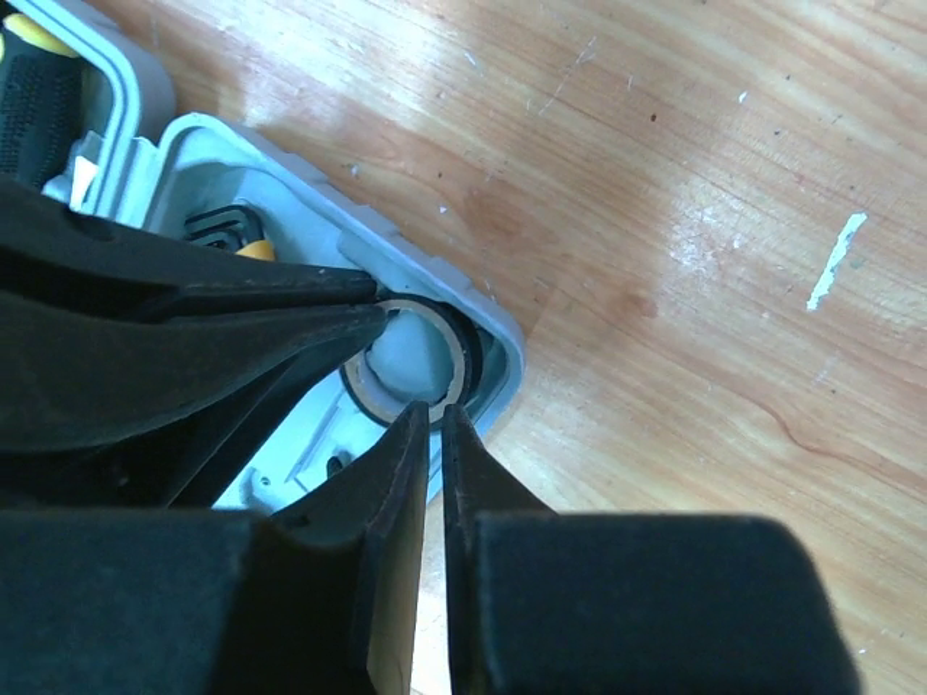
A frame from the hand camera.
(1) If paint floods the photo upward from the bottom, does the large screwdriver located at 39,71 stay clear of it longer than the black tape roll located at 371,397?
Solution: yes
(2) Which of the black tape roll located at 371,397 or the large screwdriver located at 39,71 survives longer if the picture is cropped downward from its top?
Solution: the black tape roll
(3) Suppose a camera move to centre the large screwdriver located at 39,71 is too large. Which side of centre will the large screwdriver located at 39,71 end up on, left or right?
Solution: right
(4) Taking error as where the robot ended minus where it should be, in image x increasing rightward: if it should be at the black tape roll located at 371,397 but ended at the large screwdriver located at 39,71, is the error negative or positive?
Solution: negative
